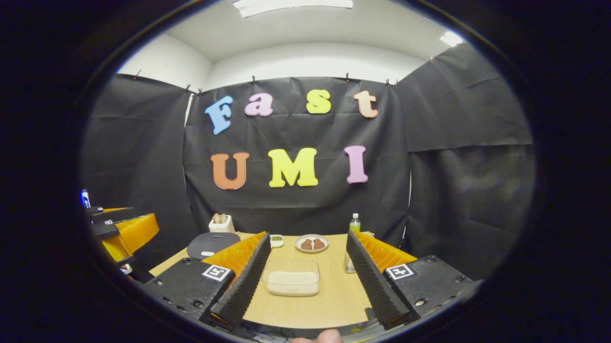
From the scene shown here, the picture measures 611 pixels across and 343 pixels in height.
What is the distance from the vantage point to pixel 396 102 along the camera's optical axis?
1.100m

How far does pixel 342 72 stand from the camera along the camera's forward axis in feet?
4.005

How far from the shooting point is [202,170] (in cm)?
94.9

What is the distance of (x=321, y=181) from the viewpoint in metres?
1.118

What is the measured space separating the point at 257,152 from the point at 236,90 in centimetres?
67.5

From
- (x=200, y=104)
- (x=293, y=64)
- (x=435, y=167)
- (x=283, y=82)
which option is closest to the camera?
(x=435, y=167)

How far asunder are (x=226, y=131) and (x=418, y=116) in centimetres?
151.1

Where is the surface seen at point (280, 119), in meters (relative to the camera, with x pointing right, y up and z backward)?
(-0.195, 0.484, -1.103)

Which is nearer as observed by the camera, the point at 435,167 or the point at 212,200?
the point at 435,167

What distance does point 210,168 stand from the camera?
0.978 metres

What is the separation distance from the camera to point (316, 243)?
83.3 cm

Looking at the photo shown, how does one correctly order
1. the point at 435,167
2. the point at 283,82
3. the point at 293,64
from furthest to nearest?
the point at 293,64 > the point at 283,82 > the point at 435,167

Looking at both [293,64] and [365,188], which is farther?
[293,64]

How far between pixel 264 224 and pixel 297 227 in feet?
0.845

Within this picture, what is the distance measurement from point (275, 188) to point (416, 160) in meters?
1.129

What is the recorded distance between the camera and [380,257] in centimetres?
8.8

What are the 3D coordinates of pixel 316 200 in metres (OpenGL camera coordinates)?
(0.078, -0.218, -1.108)

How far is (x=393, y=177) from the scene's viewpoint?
107.7cm

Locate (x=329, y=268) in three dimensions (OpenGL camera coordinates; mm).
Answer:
(111, -503, -589)

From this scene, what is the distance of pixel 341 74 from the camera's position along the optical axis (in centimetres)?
120.6

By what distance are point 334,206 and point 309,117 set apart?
79.2cm

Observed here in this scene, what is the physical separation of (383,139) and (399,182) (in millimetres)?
418
